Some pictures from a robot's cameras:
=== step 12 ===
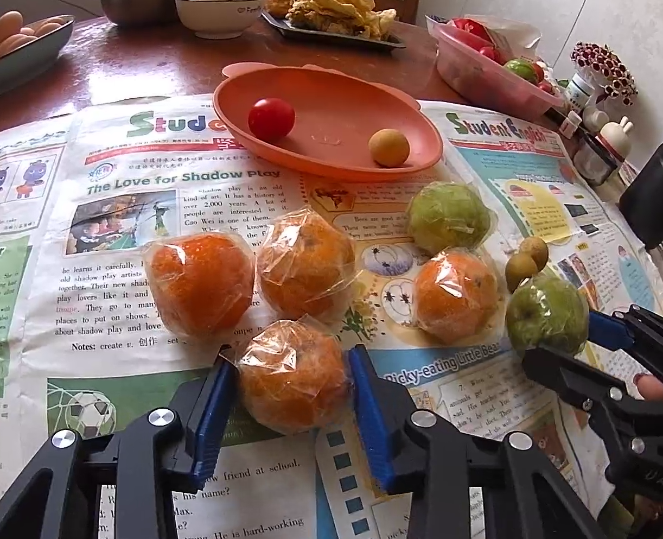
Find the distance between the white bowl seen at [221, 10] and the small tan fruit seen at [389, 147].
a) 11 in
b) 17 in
a
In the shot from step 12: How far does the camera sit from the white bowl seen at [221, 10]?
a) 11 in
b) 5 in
a
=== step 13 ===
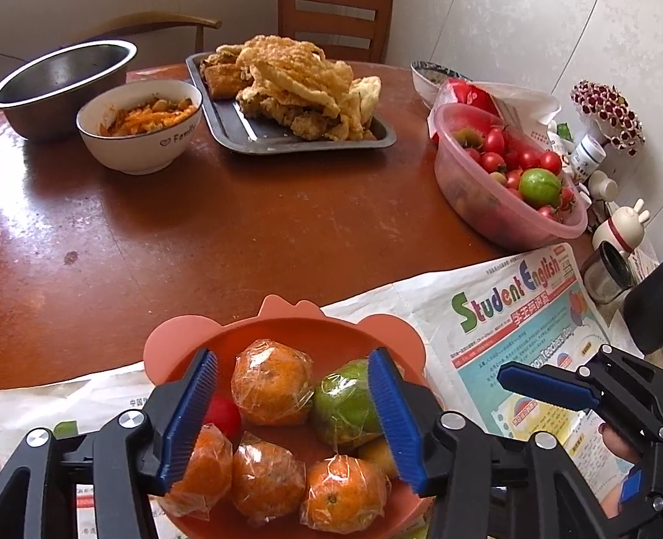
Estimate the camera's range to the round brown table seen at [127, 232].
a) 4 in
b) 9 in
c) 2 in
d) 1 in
b
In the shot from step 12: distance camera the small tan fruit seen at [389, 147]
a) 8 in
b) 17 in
a
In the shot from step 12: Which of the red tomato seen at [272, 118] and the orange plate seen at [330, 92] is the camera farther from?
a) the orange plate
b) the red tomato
a
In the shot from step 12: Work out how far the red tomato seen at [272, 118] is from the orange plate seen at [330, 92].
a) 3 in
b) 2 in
a
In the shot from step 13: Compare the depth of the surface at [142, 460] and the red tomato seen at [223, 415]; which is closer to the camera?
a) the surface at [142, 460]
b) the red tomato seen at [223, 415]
a
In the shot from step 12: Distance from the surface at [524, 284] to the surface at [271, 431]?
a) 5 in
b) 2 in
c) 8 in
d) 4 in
a
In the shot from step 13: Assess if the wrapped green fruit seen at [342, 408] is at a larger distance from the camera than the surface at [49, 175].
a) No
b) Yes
a
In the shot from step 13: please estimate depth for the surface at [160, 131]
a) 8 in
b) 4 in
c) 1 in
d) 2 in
a
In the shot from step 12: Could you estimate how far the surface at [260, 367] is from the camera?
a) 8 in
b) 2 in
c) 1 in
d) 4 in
d
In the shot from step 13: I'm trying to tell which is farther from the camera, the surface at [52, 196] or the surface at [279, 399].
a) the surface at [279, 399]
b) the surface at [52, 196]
b
